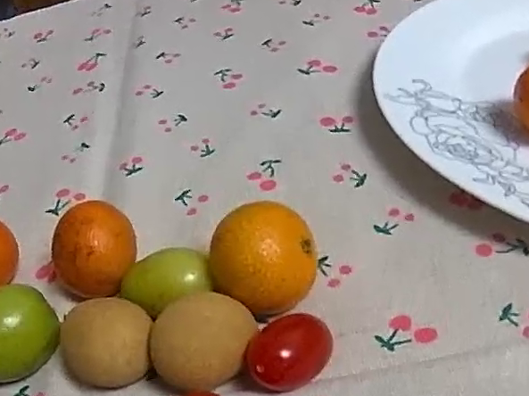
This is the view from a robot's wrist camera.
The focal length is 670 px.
> Please state which is smaller in reality, the green fruit at pixel column 5, row 339 or the red cherry tomato at pixel column 288, row 355.
the red cherry tomato
> So in this shot, is the green fruit at pixel column 5, row 339 right or left of the red cherry tomato at pixel column 288, row 355?
left
